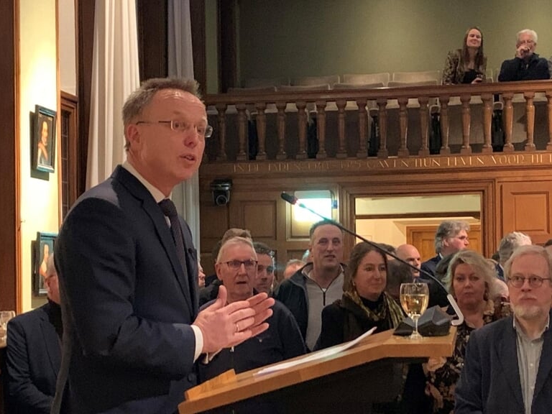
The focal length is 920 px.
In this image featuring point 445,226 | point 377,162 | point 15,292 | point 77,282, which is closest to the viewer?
point 77,282

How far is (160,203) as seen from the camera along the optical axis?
6.62 ft

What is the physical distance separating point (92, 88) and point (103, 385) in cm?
508

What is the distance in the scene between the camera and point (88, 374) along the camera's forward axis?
1857 millimetres

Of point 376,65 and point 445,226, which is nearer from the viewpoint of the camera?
point 445,226

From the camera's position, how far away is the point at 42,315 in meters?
4.24

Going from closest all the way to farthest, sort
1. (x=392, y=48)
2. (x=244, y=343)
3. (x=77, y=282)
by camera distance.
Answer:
1. (x=77, y=282)
2. (x=244, y=343)
3. (x=392, y=48)

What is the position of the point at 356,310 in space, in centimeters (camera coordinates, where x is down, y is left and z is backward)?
(44, -34, -388)

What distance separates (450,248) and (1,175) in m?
2.88

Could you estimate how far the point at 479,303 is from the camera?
12.7 ft

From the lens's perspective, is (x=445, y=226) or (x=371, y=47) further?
(x=371, y=47)

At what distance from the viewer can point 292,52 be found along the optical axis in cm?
1212

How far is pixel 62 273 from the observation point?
1863 mm

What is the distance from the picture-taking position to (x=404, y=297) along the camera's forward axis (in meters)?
2.79

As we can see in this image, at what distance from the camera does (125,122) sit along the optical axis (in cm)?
204

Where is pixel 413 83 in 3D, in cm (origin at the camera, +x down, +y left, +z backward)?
(-140, -157, -1043)

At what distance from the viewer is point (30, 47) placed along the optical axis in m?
5.89

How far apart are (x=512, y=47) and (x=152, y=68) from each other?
5.32 m

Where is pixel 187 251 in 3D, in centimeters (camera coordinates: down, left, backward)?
(10, 20, -209)

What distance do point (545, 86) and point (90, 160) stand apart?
4.16m

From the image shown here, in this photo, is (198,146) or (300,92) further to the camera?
(300,92)

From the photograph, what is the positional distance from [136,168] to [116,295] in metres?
0.33

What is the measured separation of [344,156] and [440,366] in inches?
194
